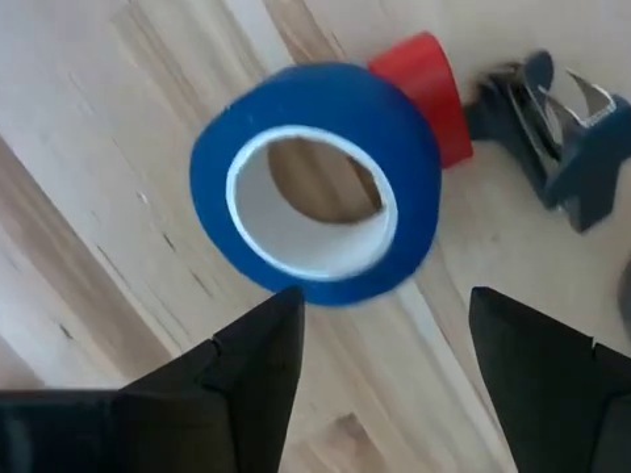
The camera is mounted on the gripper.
Your fingertips get to the small red stapler if you move the hand 1.0 cm right, 5.4 cm up and 2.4 cm forward.
To aim the arm at the dark blue staple remover, jog it 4.2 cm right and 4.5 cm up.
From the end effector fingertips to the blue tape roll it is 5.3 cm.
Measured along the approach axis, the fingertips are short of the dark blue staple remover by 0.5 cm.
